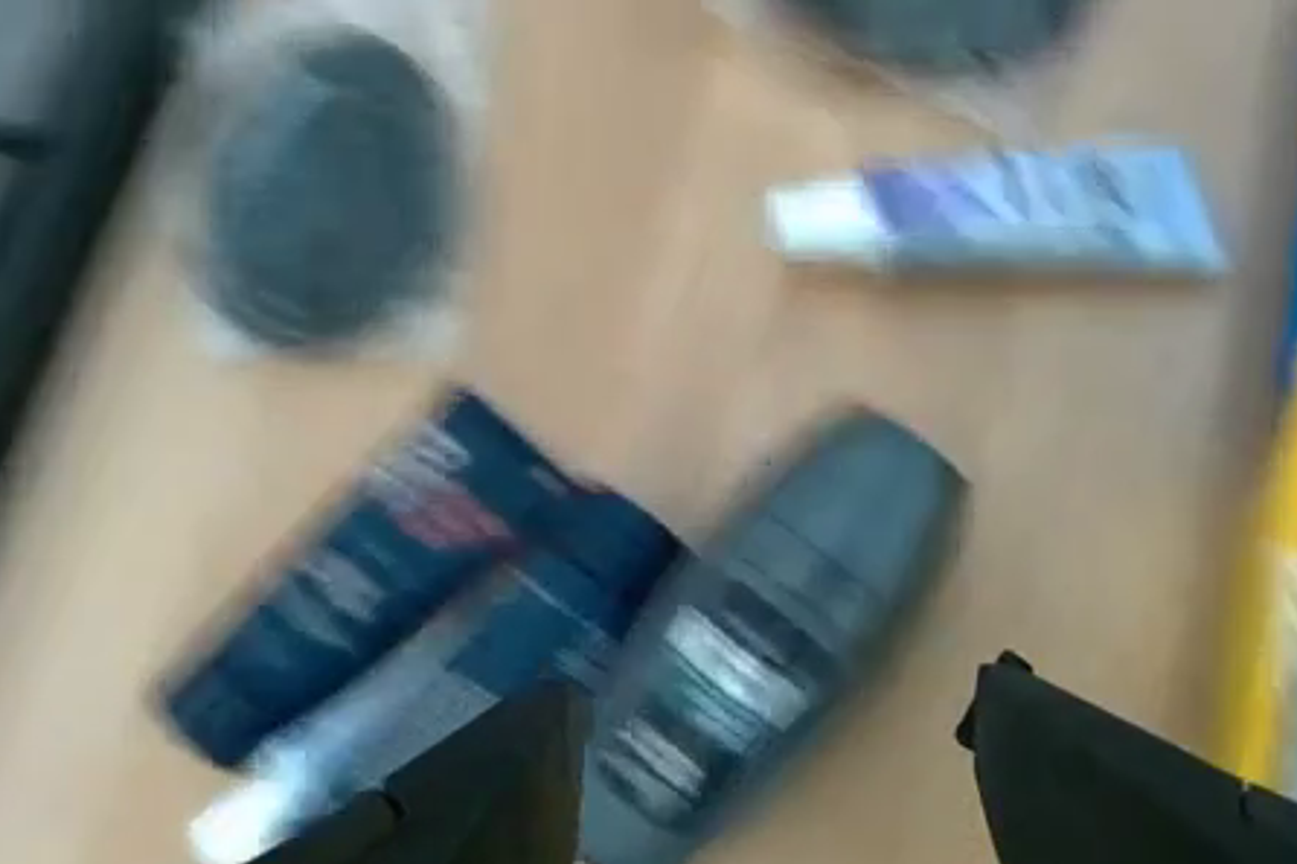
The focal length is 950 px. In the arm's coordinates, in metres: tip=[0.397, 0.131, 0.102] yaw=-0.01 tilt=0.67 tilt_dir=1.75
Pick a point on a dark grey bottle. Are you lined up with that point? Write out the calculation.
Dark grey bottle: at (780, 624)
Where the gripper would land if lowered vertically: (798, 751)
Error right in the image ~ -0.002 m
Error up in the image ~ 0.022 m
Image right, in the arm's axes = (cos(yaw), sin(yaw)) = (cos(-0.01), sin(-0.01)) = (1.000, -0.010)
Image up, in the arm's axes = (-sin(yaw), cos(yaw)) = (0.010, 1.000)
Move = error right * image right + error up * image up = -0.002 * (1.000, -0.010) + 0.022 * (0.010, 1.000) = (-0.002, 0.022) m
New position = tip + move = (0.397, 0.131) + (-0.002, 0.022) = (0.395, 0.153) m
Length of the move = sqrt((-0.002)**2 + 0.022**2) = 0.022 m
Lined up (within 0.02 m)? 0.022 >= 0.02, so no
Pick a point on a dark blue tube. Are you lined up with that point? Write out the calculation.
Dark blue tube: at (402, 594)
Where the gripper would land if lowered vertically: (798, 751)
Error right in the image ~ -0.090 m
Error up in the image ~ 0.037 m
Image right, in the arm's axes = (cos(yaw), sin(yaw)) = (cos(-0.01), sin(-0.01)) = (1.000, -0.010)
Image up, in the arm's axes = (-sin(yaw), cos(yaw)) = (0.010, 1.000)
Move = error right * image right + error up * image up = -0.090 * (1.000, -0.010) + 0.037 * (0.010, 1.000) = (-0.090, 0.038) m
New position = tip + move = (0.397, 0.131) + (-0.090, 0.038) = (0.307, 0.169) m
Length of the move = sqrt((-0.090)**2 + 0.038**2) = 0.098 m
Lined up (within 0.02 m)? 0.098 >= 0.02, so no
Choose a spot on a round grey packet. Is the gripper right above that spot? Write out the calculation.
Round grey packet: at (332, 181)
Where the gripper would land if lowered vertically: (798, 751)
Error right in the image ~ -0.121 m
Error up in the image ~ 0.154 m
Image right, in the arm's axes = (cos(yaw), sin(yaw)) = (cos(-0.01), sin(-0.01)) = (1.000, -0.010)
Image up, in the arm's axes = (-sin(yaw), cos(yaw)) = (0.010, 1.000)
Move = error right * image right + error up * image up = -0.121 * (1.000, -0.010) + 0.154 * (0.010, 1.000) = (-0.119, 0.155) m
New position = tip + move = (0.397, 0.131) + (-0.119, 0.155) = (0.278, 0.286) m
Length of the move = sqrt((-0.119)**2 + 0.155**2) = 0.195 m
Lined up (within 0.02 m)? 0.195 >= 0.02, so no
